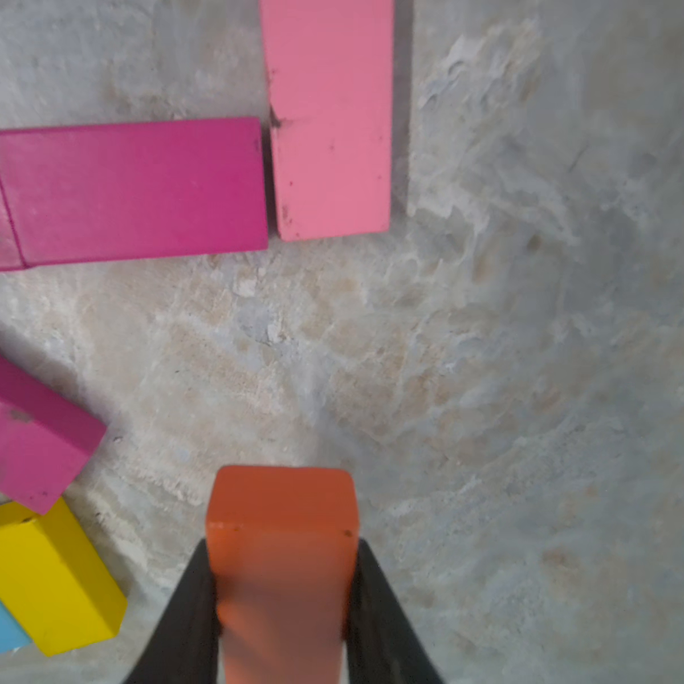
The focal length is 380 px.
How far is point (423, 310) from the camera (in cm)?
13.0
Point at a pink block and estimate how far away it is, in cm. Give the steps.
Position in the image: (330, 119)
Edges: (275, 120), (391, 120)
Size in the image = 391 - 275 = 116 px
True size ≈ 2.9 cm
Depth = focal length · true size / size in the image = 380 · 2.9 / 116 = 9.5 cm
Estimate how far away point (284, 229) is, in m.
0.102
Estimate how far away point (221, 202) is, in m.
0.099
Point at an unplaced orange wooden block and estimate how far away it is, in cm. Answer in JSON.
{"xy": [282, 504], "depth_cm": 7.6}
